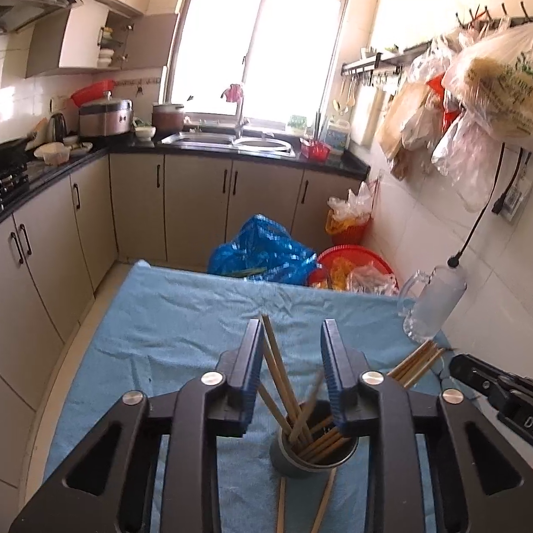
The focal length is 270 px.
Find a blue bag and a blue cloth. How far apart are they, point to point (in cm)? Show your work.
Blue bag: pixel (261, 251), depth ≈ 87.1 cm
Blue cloth: pixel (174, 324), depth ≈ 41.2 cm
Difference in the image plane ≈ 16.5 cm
Depth difference = 87.1 − 41.2 = 45.9 cm
Distance = √(difference in the image plane² + depth difference²) = √(16.5² + 45.9²) = 48.8 cm
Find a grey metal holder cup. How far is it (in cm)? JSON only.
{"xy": [312, 457], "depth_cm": 21.7}
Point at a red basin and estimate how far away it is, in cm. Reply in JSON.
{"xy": [359, 260], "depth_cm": 98.0}
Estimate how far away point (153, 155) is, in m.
1.169
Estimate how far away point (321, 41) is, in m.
1.391
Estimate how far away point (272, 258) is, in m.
0.797
